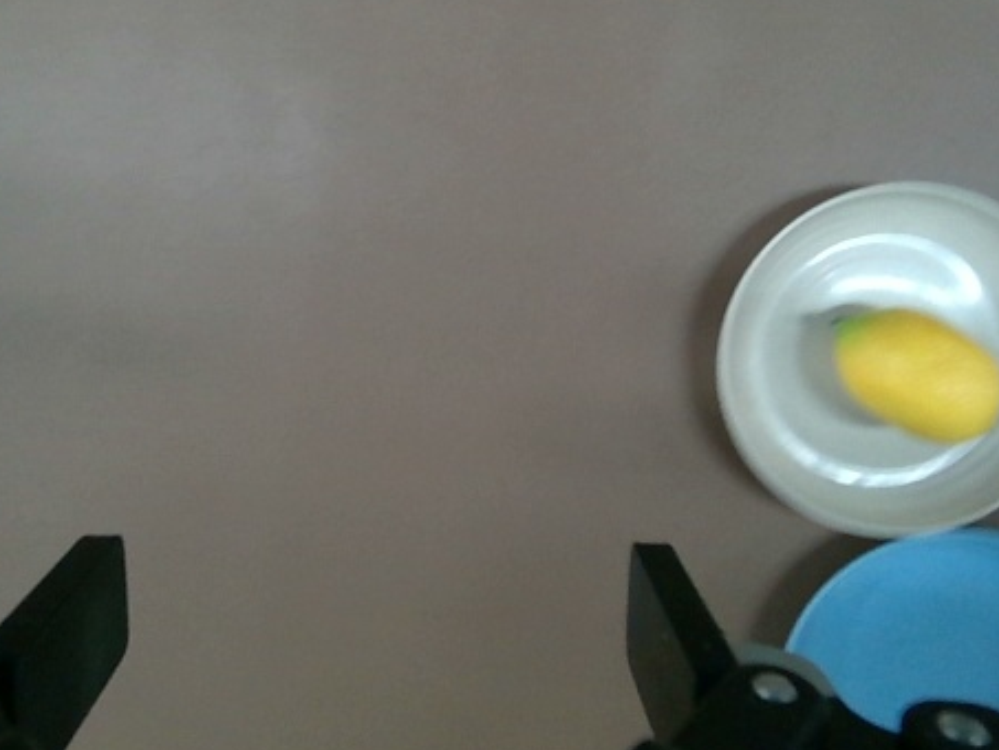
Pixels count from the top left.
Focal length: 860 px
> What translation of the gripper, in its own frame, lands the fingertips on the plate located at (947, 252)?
Move the gripper 29.9 cm to the right, 3.9 cm up and 31.8 cm forward.
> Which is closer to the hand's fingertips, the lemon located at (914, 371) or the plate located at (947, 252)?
Looks like the lemon.
